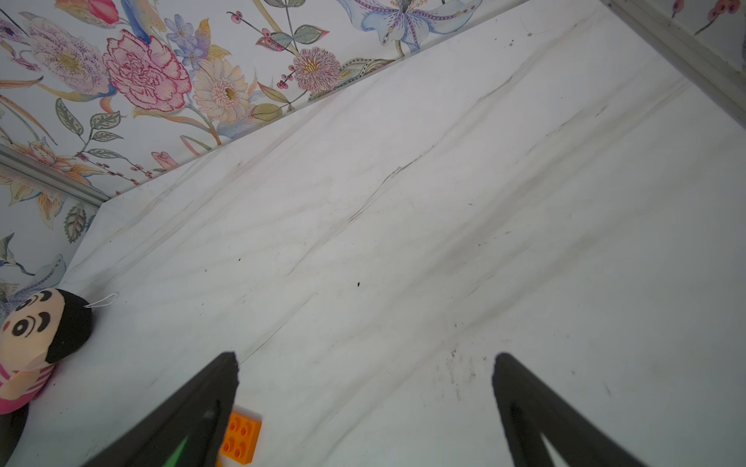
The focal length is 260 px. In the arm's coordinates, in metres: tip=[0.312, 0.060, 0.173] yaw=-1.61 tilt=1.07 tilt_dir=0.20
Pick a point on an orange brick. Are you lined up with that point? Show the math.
Orange brick: at (242, 433)
Spot straight below the gripper: (441, 389)
Offset right in the image ≈ -0.196 m
Offset up in the image ≈ -0.037 m
Image right, in the arm's axes = (cos(yaw), sin(yaw)) = (cos(-1.61), sin(-1.61)) = (-0.039, -0.999)
Image up, in the arm's axes = (-sin(yaw), cos(yaw)) = (0.999, -0.039)
Move = offset right × image right + offset up × image up = -0.196 × (-0.039, -0.999) + (-0.037) × (0.999, -0.039) = (-0.029, 0.197) m
New position = tip + move = (0.312, 0.060) + (-0.029, 0.197) = (0.283, 0.257) m
Length of the move = √((-0.029)² + 0.197²) = 0.199 m
Lined up (within 0.02 m)? 0.199 ≥ 0.02, so no
